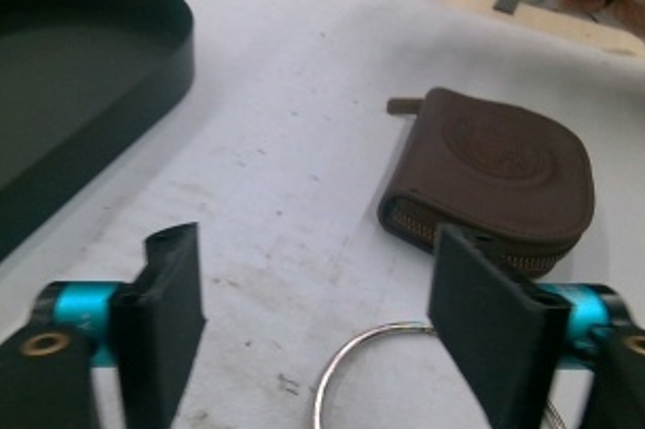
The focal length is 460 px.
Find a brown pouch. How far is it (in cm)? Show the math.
Pixel: (493, 172)
Opposite edges: (401, 161), (592, 209)
Size in pixels = √((592 − 401)² + (209 − 161)²) = 197 px
Real size ≈ 8.3 cm
Distance = focal length × real size ÷ size in pixels = 460 × 8.3 ÷ 197 = 19.4 cm
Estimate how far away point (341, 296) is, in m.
0.188
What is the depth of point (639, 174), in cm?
26.5
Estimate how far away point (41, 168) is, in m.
0.181
